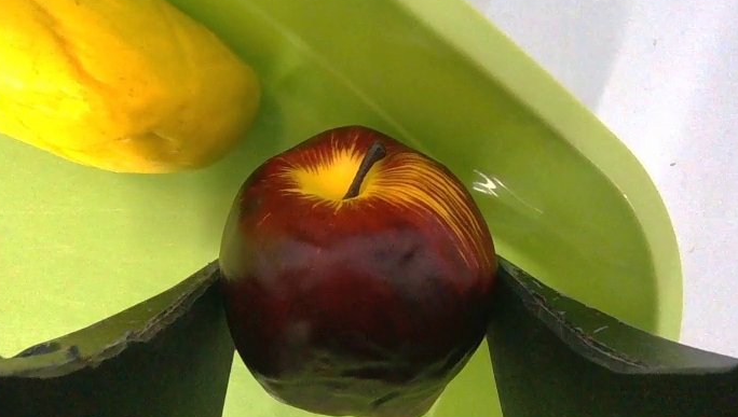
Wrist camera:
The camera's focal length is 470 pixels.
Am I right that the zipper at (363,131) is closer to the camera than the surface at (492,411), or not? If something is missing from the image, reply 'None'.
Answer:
None
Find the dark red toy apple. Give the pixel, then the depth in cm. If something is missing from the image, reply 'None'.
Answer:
(360,240), 9.8 centimetres
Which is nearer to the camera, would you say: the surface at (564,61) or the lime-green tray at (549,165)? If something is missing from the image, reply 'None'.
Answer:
The lime-green tray at (549,165)
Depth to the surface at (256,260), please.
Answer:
10.1 centimetres
